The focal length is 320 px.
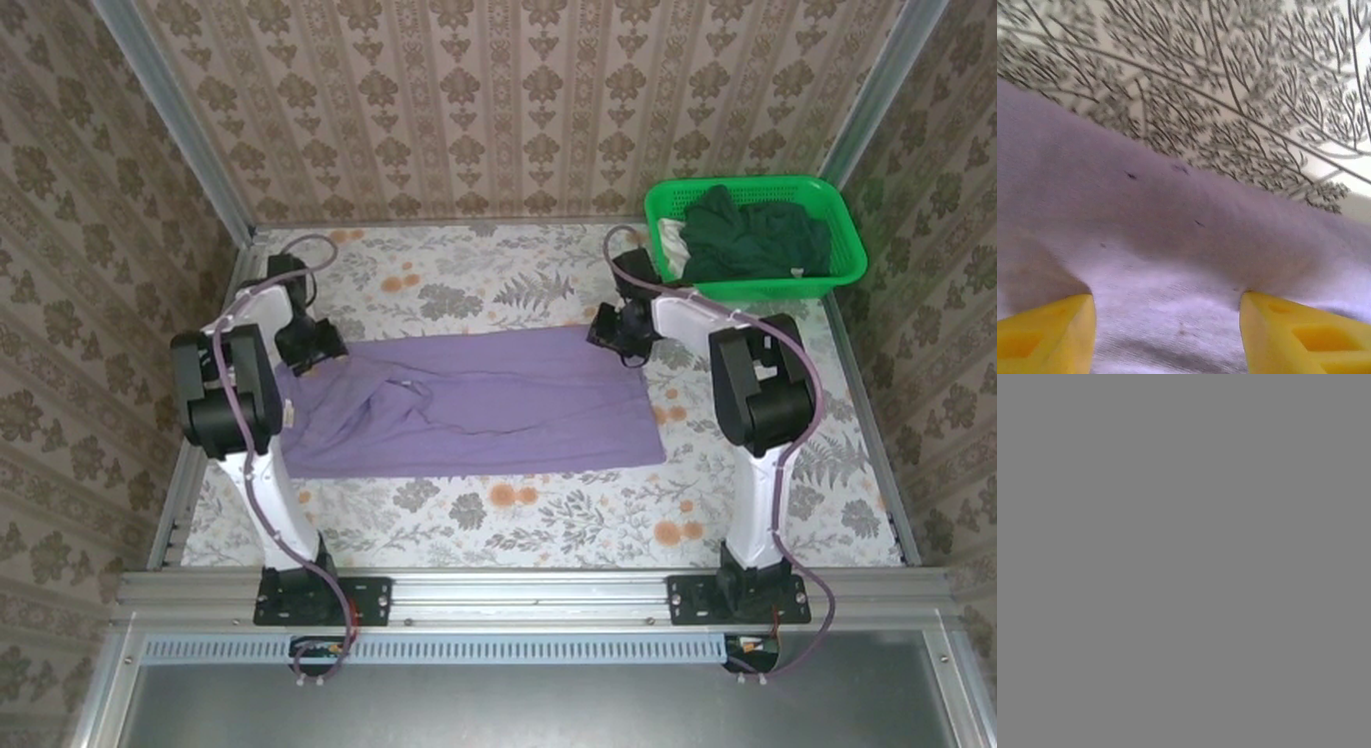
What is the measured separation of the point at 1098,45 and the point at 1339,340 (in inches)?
3.41

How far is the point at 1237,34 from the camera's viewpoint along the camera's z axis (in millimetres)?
80

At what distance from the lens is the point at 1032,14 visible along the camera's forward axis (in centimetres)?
7.2

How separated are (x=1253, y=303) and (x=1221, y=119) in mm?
49

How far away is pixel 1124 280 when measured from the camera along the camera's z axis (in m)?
0.089

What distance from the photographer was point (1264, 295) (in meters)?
0.088

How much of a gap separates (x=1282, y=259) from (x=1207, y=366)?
0.151ft

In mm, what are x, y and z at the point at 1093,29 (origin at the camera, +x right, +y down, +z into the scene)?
(-21, -37, 75)

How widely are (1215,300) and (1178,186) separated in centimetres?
3.6

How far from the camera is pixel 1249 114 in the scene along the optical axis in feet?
0.284

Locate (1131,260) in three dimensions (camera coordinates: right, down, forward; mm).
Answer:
(-14, 20, 88)

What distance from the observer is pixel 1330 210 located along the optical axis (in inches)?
3.89

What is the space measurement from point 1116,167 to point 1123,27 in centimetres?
3.4

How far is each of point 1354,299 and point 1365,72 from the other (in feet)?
0.216

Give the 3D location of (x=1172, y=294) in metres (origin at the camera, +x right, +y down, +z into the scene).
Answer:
(-0.003, 0.031, 0.092)

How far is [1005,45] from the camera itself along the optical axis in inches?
2.87

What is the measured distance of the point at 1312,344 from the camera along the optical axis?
0.073 m

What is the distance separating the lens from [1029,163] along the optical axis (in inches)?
3.03
